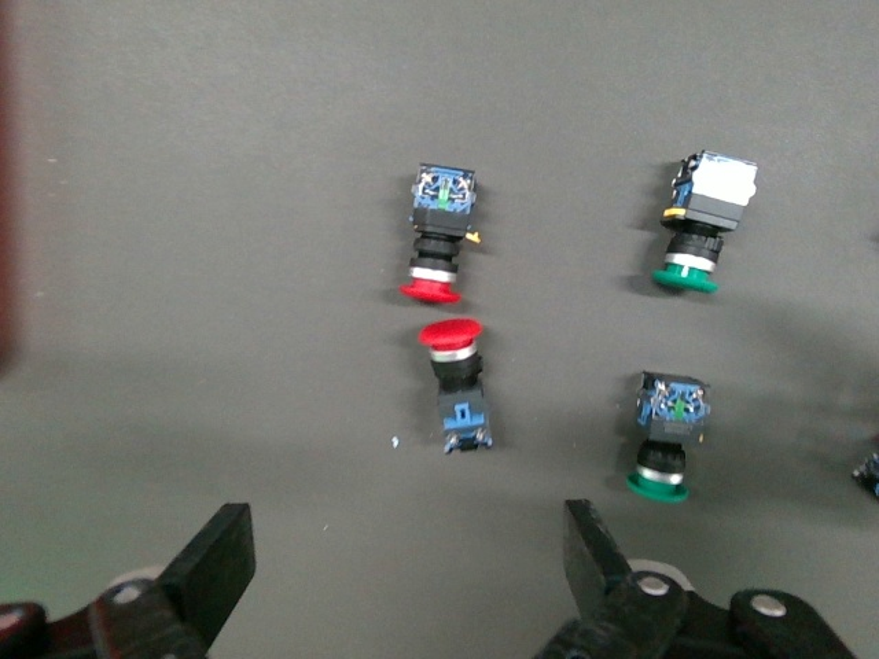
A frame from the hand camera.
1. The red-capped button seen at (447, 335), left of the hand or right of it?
right
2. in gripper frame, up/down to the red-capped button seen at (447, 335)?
up 4.9 cm
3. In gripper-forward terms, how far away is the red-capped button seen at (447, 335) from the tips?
15.0 cm
